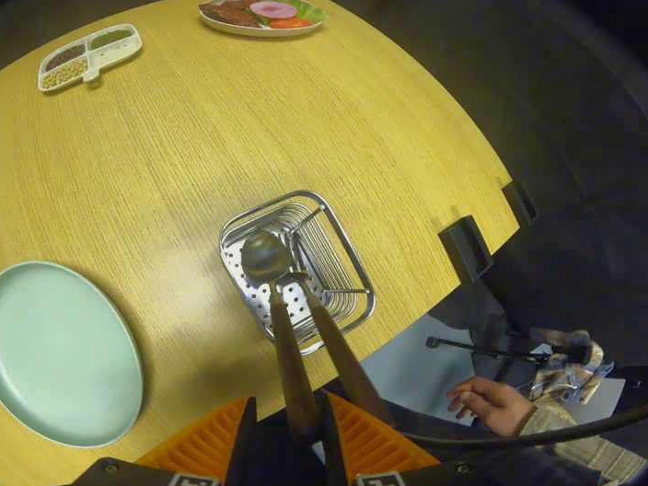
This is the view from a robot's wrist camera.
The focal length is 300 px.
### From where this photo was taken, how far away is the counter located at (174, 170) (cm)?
26.3 cm.

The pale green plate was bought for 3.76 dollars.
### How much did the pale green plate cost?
3.76 dollars

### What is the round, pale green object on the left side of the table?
Plate

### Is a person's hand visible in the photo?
Yes, at the lower right

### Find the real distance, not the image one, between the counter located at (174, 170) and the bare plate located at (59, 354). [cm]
23.9 cm.

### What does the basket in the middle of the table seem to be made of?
Shiny metal

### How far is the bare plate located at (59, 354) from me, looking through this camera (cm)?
17.0 cm.

